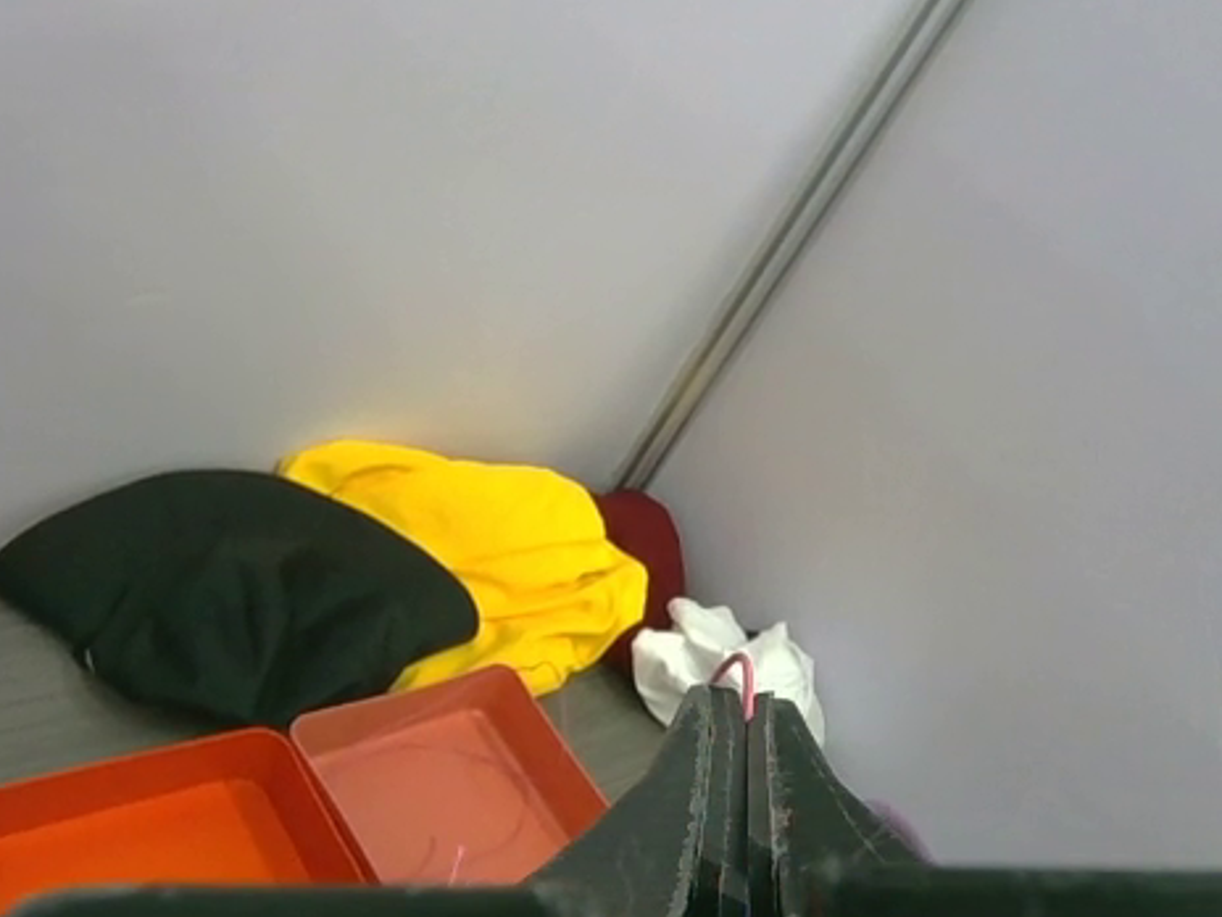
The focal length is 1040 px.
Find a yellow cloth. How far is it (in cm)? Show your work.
Pixel: (514, 530)
Endpoints: (425, 453), (551, 688)
Size in the image = sqrt((551 - 425)^2 + (688 - 453)^2) = 267 px
Real size: about 22.2 cm
Depth = focal length * real size / size in the image = 1040 * 22.2 / 267 = 86.5 cm
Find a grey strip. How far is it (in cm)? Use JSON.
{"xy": [907, 69], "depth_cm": 86.3}
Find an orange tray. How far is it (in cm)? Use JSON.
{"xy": [456, 786], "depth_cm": 76.7}
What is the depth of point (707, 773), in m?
0.105
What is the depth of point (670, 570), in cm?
102.6
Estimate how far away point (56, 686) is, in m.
0.653
